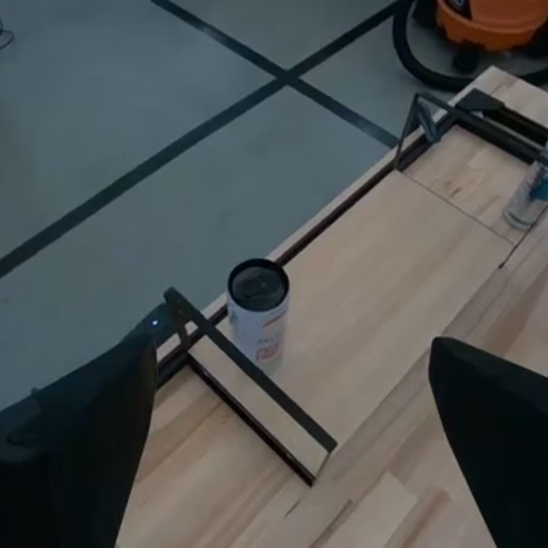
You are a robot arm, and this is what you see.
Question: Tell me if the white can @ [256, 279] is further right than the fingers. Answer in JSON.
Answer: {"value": false}

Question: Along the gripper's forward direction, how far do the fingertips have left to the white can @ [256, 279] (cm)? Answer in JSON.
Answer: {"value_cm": 31.4}

